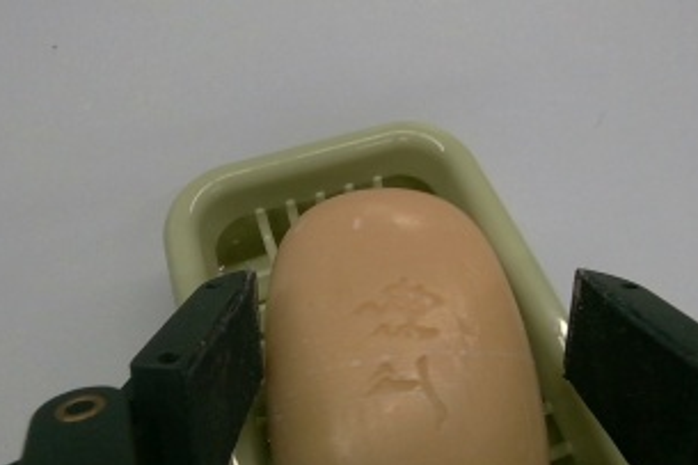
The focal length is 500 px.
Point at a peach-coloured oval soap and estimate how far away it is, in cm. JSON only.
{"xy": [406, 411], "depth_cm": 7.3}
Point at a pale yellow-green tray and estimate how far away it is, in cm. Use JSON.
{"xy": [239, 207], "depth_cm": 13.4}
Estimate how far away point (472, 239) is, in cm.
9.3
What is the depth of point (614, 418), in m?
0.081
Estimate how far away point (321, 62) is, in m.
0.196
